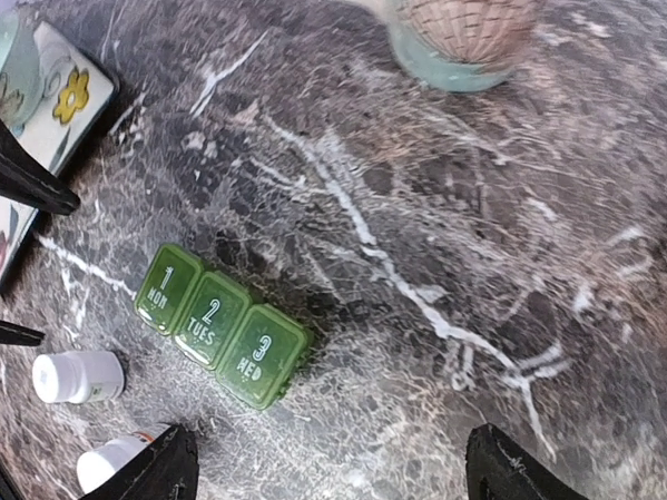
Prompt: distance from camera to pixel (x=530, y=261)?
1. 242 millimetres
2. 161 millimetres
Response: 2.

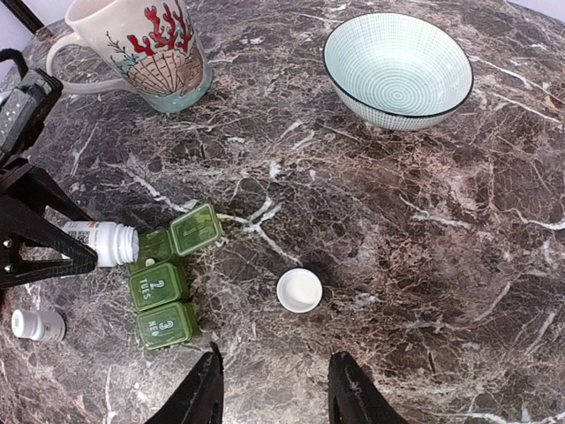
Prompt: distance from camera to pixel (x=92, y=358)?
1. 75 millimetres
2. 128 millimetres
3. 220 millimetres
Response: 3.

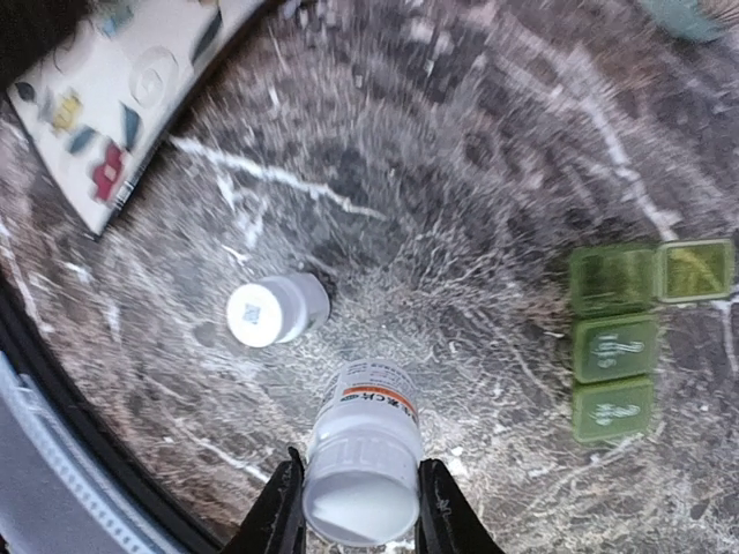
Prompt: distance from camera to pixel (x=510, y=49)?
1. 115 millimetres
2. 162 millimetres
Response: 2.

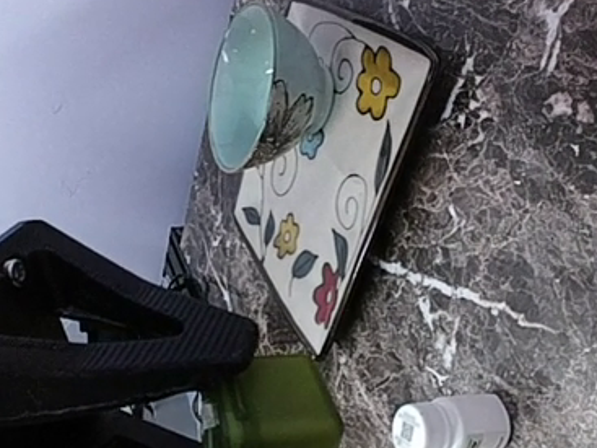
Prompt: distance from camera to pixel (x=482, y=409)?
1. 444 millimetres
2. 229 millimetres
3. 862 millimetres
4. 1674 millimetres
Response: 2.

